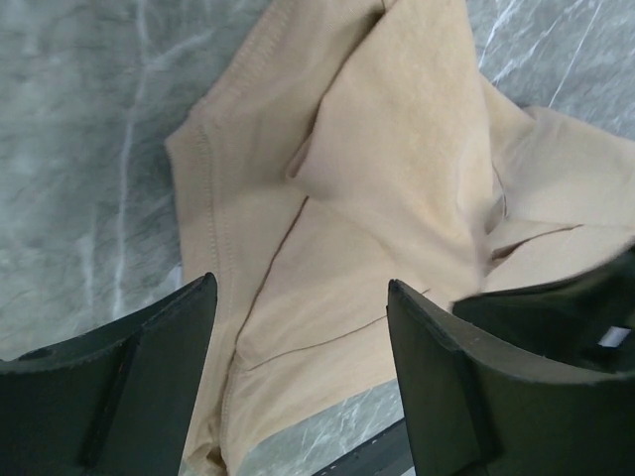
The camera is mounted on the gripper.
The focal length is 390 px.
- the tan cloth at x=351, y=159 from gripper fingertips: 3 in.
